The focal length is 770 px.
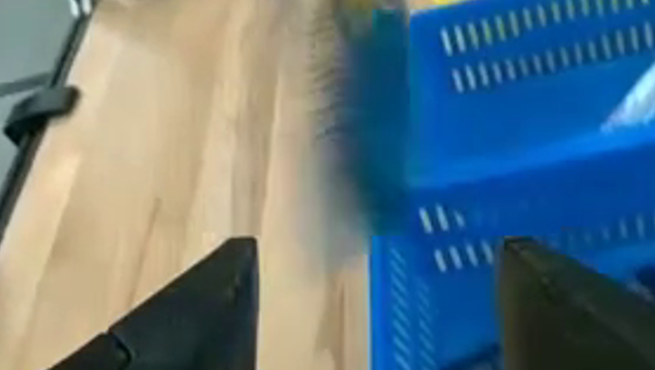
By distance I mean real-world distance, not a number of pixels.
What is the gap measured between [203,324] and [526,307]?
41 millimetres

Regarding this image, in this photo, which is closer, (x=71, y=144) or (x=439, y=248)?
(x=439, y=248)

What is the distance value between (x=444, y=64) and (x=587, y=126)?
0.079m

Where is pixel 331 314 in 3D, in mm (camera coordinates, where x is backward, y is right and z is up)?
(-362, 1, -60)

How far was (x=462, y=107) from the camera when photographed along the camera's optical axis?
1.345 ft

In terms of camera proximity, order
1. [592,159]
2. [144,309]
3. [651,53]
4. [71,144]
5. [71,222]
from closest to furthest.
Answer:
1. [144,309]
2. [592,159]
3. [651,53]
4. [71,222]
5. [71,144]

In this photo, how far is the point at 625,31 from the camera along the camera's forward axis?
38.5 cm

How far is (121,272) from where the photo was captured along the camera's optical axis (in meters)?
0.426

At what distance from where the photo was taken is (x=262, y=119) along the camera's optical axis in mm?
471

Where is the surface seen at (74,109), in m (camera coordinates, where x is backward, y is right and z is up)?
(-0.552, -0.187, 0.056)

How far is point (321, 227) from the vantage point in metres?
0.398

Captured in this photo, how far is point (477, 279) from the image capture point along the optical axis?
0.343m

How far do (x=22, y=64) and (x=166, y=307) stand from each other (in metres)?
2.502

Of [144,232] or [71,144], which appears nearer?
[144,232]

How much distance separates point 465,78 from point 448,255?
0.375ft

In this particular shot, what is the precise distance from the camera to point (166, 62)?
550 mm

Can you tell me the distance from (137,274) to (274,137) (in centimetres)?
11.2

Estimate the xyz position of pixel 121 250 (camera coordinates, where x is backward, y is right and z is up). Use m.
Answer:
(-0.437, -0.119, -0.038)

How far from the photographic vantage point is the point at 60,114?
55.2cm

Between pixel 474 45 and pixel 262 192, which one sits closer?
pixel 474 45

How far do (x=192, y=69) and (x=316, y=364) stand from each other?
0.863 ft

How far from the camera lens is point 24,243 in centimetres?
47.2

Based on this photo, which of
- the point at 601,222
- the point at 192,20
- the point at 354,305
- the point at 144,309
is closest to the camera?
the point at 144,309
